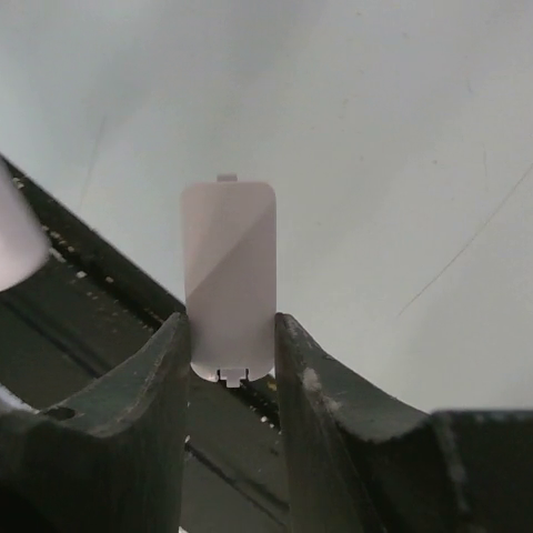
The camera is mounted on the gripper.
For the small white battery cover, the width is 1.0 inches.
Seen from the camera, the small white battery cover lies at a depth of 5.2 inches.
